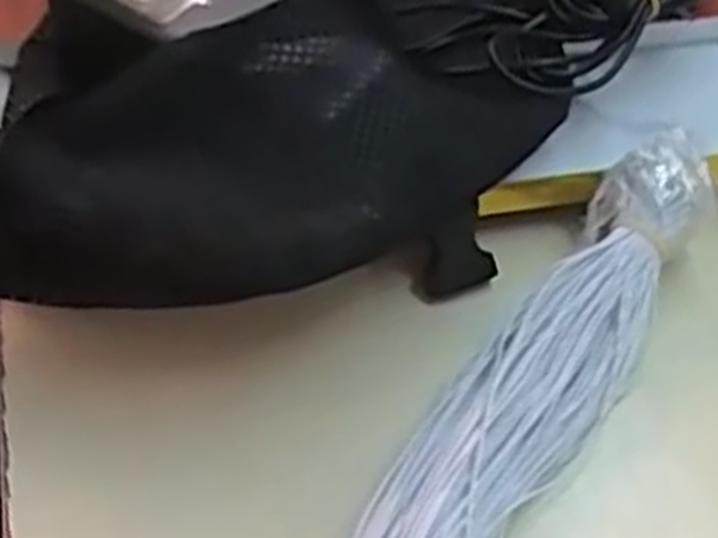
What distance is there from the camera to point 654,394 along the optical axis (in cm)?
40.3

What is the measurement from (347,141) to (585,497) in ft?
0.501

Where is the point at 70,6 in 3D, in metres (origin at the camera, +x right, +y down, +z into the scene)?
(-0.107, -0.098, 0.436)

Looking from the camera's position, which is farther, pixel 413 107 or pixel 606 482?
pixel 413 107

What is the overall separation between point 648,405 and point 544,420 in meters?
0.048

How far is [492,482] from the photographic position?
355mm

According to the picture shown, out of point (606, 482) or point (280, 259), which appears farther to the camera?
point (280, 259)

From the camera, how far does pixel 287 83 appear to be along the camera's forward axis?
39.0 centimetres

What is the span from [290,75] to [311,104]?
0.013m

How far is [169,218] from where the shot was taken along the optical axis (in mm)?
399

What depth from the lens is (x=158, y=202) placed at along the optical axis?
15.59 inches

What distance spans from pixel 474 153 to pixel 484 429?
0.110 meters

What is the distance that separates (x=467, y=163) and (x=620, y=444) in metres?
0.119

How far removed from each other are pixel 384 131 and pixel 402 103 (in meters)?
0.012

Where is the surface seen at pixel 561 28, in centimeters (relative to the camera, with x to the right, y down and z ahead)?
(8.2, -9.7, 45.3)

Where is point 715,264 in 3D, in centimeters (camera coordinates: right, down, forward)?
(14.2, -0.2, 43.5)

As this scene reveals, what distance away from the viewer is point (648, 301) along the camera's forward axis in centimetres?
41.9

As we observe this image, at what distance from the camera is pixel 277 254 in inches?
16.52

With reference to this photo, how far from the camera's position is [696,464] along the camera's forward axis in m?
0.384

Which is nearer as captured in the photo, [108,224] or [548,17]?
[108,224]

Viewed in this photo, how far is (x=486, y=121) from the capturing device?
0.417 metres
